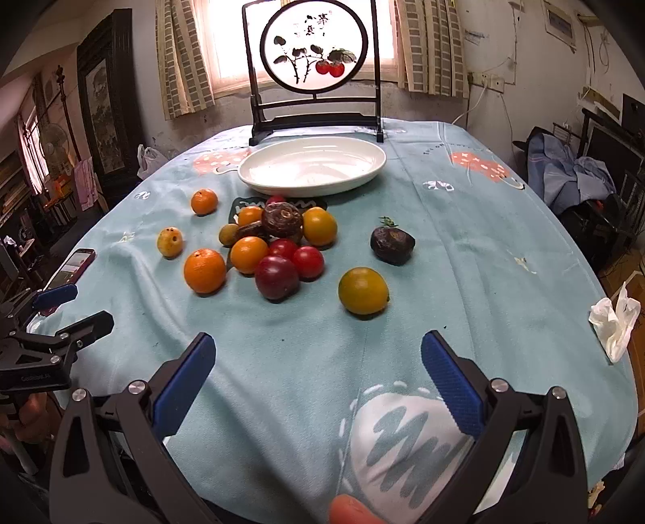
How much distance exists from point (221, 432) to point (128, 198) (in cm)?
59.0

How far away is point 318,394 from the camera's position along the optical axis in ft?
0.492

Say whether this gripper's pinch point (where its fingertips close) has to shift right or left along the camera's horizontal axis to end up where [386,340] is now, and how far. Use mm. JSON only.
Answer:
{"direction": "right", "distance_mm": 50}

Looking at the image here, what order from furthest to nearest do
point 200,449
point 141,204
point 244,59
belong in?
point 244,59
point 141,204
point 200,449

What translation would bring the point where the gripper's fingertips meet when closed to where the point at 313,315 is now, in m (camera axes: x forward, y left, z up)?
(0.076, 0.006, -0.008)

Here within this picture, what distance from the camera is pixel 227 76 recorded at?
1.088 metres

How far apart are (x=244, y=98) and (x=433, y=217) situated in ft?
4.349

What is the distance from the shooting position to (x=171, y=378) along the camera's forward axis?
7.0cm

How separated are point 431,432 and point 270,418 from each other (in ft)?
0.330

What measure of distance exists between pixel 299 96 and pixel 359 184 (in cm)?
107.9

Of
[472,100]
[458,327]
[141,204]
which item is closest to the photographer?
[458,327]

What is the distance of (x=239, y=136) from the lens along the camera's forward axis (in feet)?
2.395

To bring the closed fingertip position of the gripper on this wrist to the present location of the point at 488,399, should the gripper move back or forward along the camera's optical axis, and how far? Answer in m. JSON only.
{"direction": "back", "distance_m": 0.071}

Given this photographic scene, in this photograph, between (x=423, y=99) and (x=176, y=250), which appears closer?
(x=176, y=250)

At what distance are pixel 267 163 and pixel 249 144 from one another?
0.226 m

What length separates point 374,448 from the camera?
11.6cm

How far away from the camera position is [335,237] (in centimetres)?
28.5

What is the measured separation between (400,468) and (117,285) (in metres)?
0.365

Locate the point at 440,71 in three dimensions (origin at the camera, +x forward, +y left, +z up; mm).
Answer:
(740, -528, 838)

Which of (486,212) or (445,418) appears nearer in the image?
(445,418)

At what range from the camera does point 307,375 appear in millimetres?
163

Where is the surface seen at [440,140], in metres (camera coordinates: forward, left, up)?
(0.523, -0.308, 0.312)

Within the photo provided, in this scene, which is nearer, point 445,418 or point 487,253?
point 445,418

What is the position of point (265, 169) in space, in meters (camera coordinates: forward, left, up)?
(0.444, 0.103, 0.179)

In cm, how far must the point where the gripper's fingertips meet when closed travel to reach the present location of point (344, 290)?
7.1

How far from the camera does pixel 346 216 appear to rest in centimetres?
31.5

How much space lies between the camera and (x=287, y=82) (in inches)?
21.94
